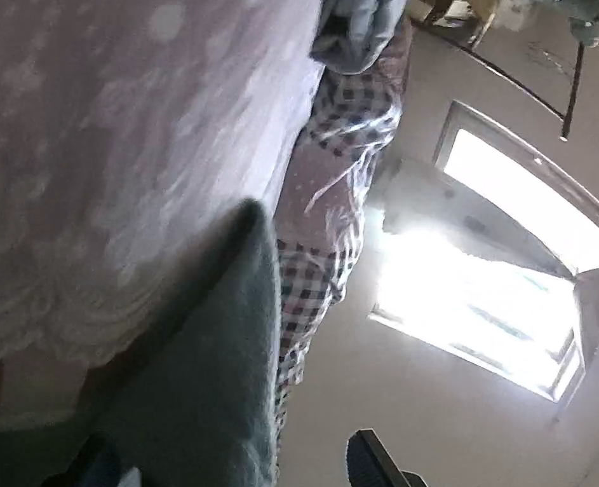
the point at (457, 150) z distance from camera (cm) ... 151.2
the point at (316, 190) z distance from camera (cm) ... 85.4
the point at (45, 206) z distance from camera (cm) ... 6.3
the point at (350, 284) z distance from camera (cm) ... 151.7
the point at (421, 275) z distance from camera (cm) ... 162.3
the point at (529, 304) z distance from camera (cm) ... 164.2
